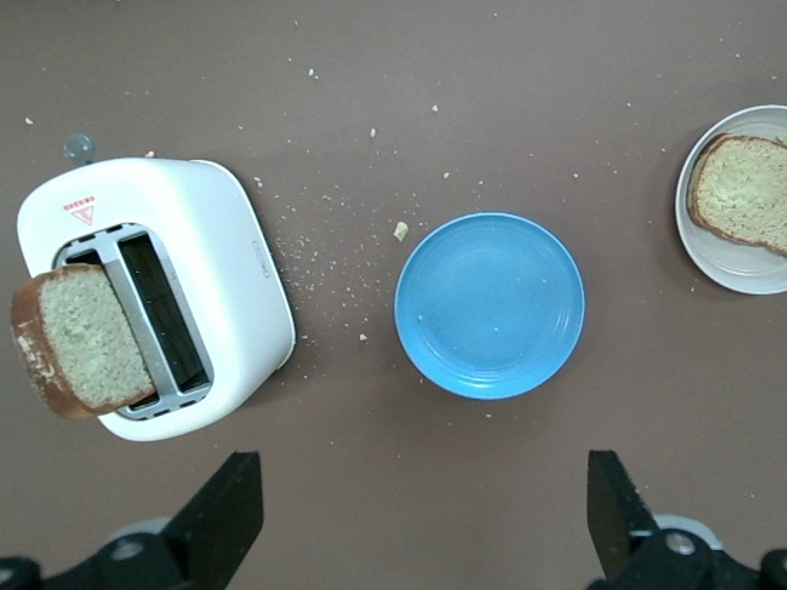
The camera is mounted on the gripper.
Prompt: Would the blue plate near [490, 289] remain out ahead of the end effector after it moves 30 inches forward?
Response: no

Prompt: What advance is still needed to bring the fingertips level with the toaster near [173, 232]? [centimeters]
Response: 25.8 centimeters

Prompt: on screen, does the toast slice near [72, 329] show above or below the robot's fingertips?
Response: above

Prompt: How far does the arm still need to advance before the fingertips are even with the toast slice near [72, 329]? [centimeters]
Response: 20.3 centimeters

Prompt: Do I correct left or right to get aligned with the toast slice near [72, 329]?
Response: left

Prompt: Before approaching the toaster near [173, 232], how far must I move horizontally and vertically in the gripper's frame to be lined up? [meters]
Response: 0.208 meters to the left / 0.056 meters up

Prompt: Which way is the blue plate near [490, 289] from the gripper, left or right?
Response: right

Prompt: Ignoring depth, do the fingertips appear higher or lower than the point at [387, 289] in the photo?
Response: lower

